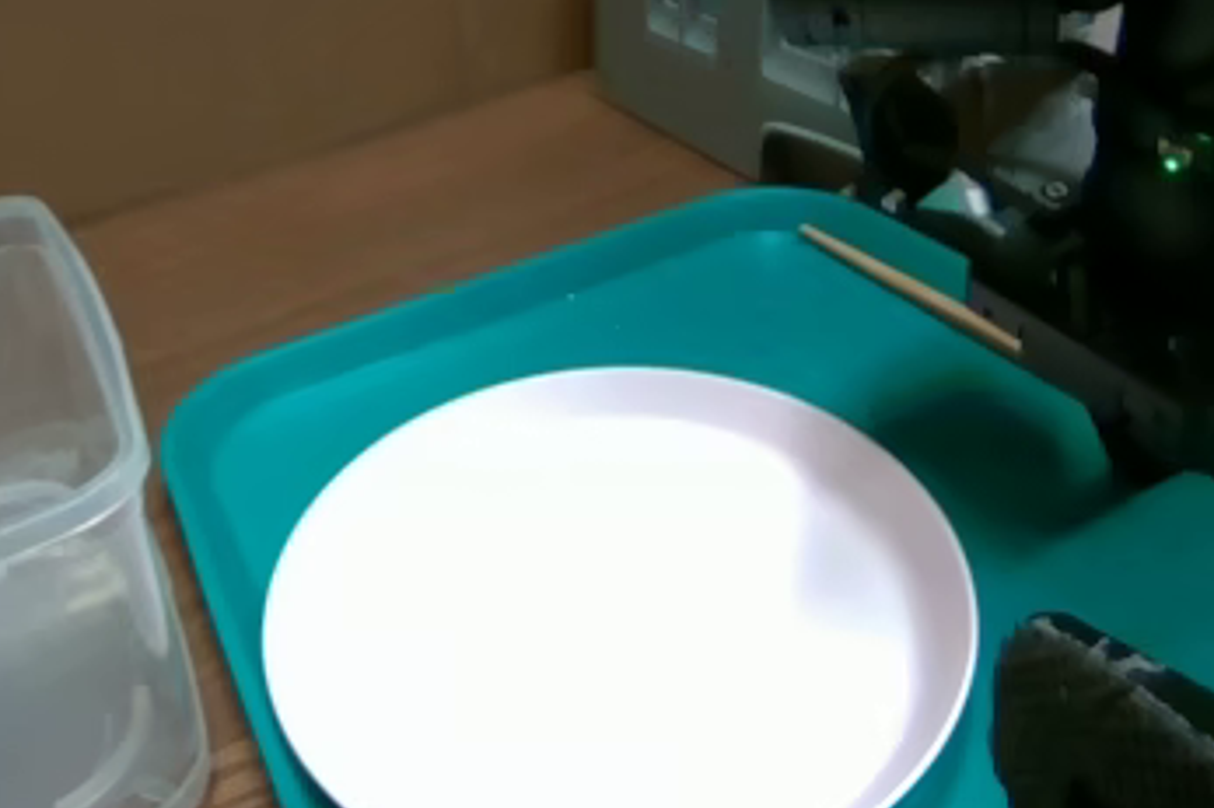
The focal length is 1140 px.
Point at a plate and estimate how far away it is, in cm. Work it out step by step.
Position in the image: (620, 617)
Edges: (264, 624), (974, 624)
Apparent size = 974 − 264 = 710 px
Physical size ≈ 18.2 cm
Depth = focal length × physical size / apparent size = 1140 × 18.2 / 710 = 29.2 cm
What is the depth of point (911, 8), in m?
0.242
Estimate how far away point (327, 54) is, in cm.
62.8
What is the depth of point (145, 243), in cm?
57.7
